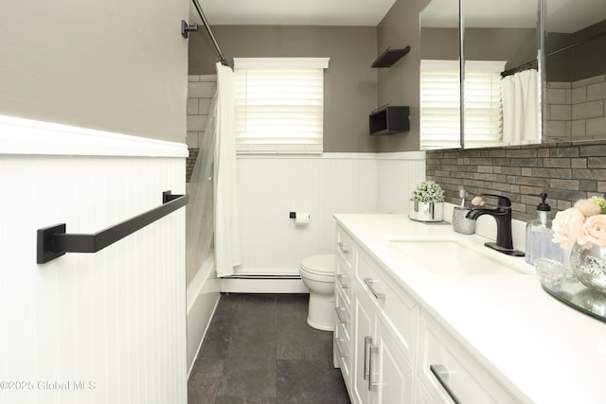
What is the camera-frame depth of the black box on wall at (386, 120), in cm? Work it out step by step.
Opposite edges: (368, 120), (409, 120)
Actual size parallel to the image plane ≈ 28.6 cm
Size in pixels = 409 - 368 = 41 px
Focal length ≈ 340 px
Distance from the camera = focal length × actual size / size in pixels = 340 × 28.6 / 41 = 237.2 cm
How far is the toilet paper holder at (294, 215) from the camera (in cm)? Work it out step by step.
Opposite edges: (288, 215), (309, 215)
Actual size parallel to the image plane ≈ 18.4 cm
Size in pixels = 309 - 288 = 21 px
Distance from the camera = focal length × actual size / size in pixels = 340 × 18.4 / 21 = 297.9 cm
